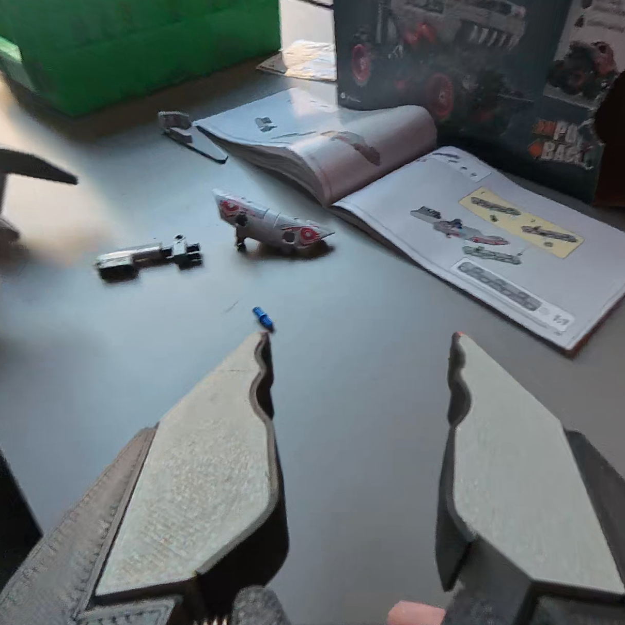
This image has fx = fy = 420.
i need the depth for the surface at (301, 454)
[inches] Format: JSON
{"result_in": 7}
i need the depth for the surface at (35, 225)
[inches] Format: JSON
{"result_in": 13}
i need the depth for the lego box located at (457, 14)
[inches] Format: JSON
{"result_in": 12}
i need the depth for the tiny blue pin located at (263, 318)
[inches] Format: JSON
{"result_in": 10}
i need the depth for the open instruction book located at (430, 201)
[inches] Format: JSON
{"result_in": 12}
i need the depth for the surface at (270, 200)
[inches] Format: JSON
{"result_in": 13}
